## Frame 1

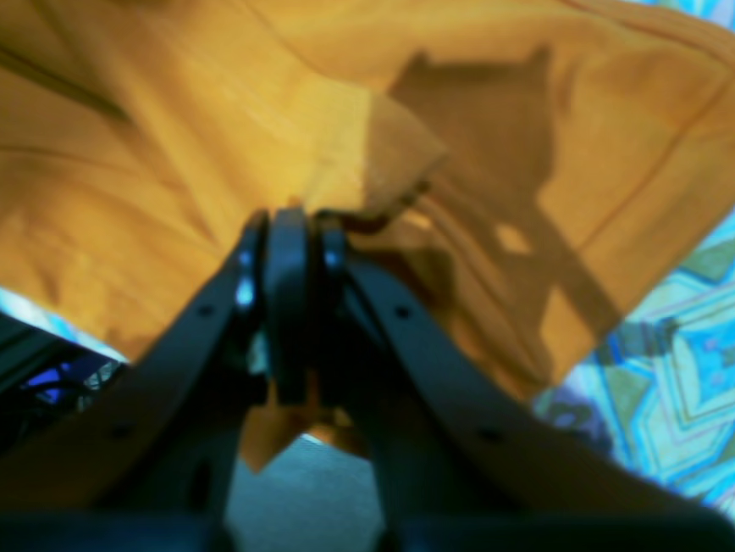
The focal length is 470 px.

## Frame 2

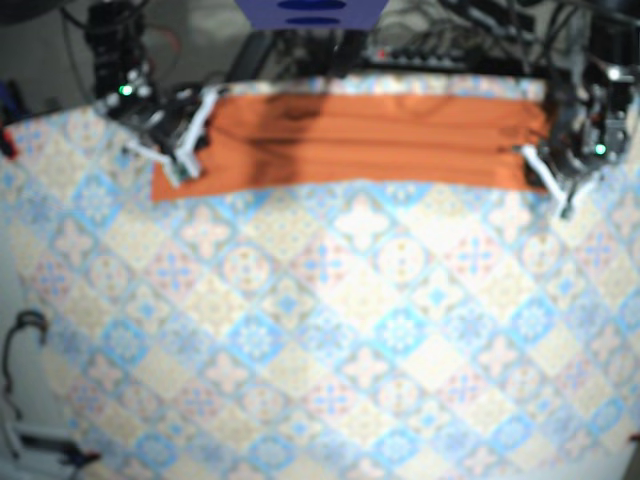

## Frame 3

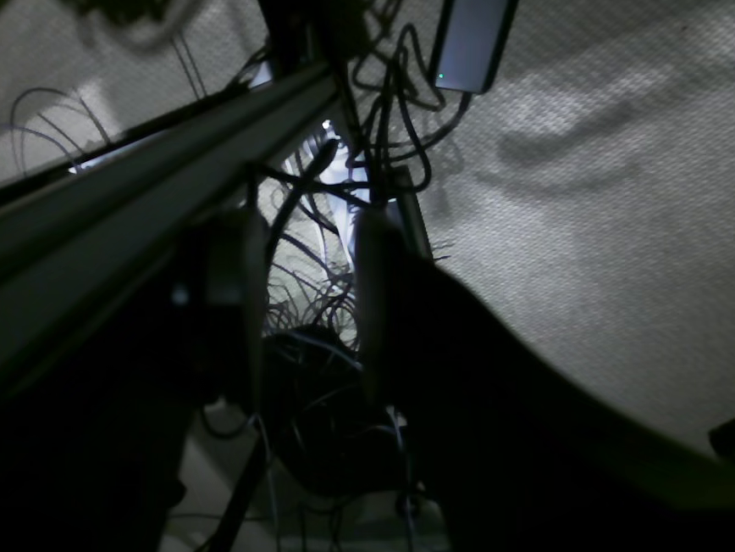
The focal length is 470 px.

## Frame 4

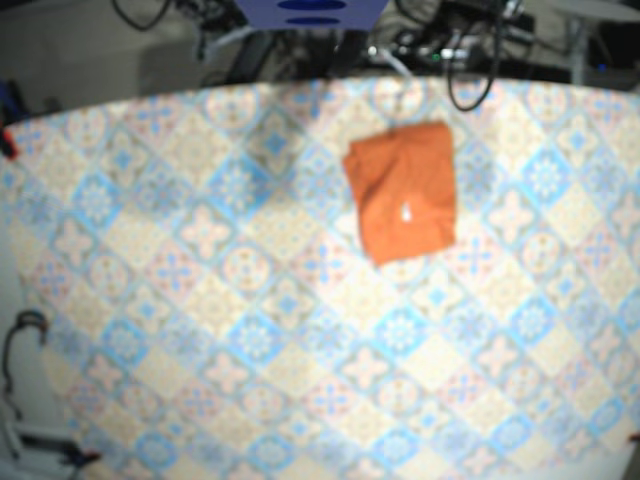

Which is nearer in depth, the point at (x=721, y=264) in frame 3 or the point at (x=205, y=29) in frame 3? the point at (x=205, y=29) in frame 3
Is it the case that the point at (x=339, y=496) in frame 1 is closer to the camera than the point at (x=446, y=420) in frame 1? no
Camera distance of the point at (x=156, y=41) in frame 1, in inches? around 4.4 inches
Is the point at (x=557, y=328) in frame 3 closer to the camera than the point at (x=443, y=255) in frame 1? no
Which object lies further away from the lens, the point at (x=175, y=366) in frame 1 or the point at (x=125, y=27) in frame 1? the point at (x=125, y=27) in frame 1
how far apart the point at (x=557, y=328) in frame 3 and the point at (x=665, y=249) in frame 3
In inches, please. around 6.3 inches
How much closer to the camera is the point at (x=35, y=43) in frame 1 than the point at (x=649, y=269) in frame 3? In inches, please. 20.7 inches
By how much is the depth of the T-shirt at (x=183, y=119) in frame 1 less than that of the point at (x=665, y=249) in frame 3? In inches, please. 19.9 inches
